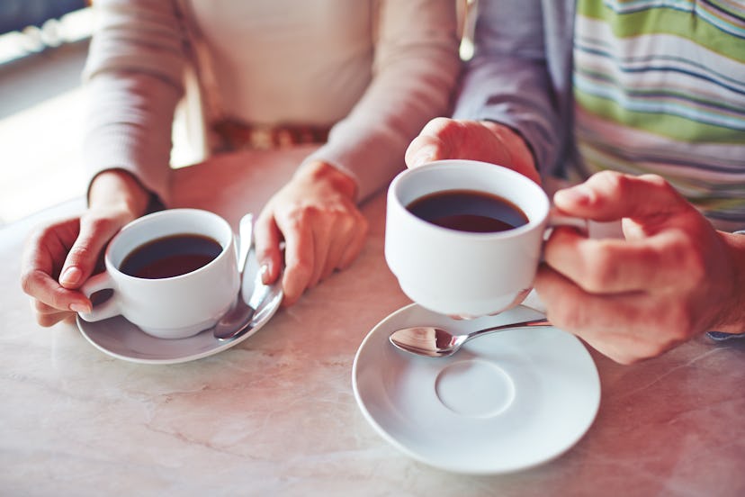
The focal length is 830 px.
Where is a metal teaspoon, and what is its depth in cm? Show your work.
Pixel: (446, 338)
Edge pixels: (390, 342), (551, 324)
Size in pixels = √((551 − 390)² + (342 − 324)²) = 162 px
Actual size ≈ 10.1 cm
Depth = focal length × actual size / size in pixels = 830 × 10.1 / 162 = 51.7 cm
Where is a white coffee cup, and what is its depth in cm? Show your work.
Pixel: (464, 253)
Edge pixels: (385, 230), (581, 224)
Size in pixels = √((581 − 385)² + (230 − 224)²) = 196 px
Actual size ≈ 10.4 cm
Depth = focal length × actual size / size in pixels = 830 × 10.4 / 196 = 44.0 cm
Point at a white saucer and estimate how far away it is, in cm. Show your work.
Pixel: (478, 394)
Edge pixels: (354, 387), (598, 400)
Size in pixels = √((598 − 354)² + (400 − 387)²) = 244 px
Actual size ≈ 14.4 cm
Depth = focal length × actual size / size in pixels = 830 × 14.4 / 244 = 49.0 cm
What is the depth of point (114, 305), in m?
0.53
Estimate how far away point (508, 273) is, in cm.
43.3
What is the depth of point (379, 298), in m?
0.58
